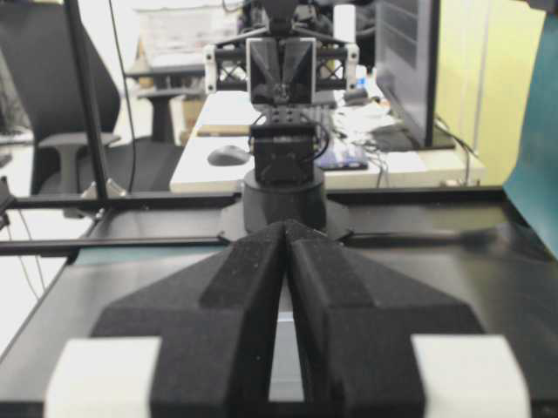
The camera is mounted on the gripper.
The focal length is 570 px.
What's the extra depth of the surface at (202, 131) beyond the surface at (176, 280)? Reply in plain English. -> Around 1269 millimeters, I think.
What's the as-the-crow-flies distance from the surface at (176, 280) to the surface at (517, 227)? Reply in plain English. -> It's about 784 millimeters.
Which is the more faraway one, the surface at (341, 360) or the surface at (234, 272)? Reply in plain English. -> The surface at (234, 272) lies farther out.
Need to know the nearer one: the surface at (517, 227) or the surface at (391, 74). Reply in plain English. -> The surface at (517, 227) sits closer.
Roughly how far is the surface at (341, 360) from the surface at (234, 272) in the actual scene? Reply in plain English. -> About 32 millimeters.
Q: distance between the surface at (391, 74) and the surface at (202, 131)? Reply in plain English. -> ~463 millimeters
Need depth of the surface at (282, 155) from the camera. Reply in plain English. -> It's 747 millimeters away.
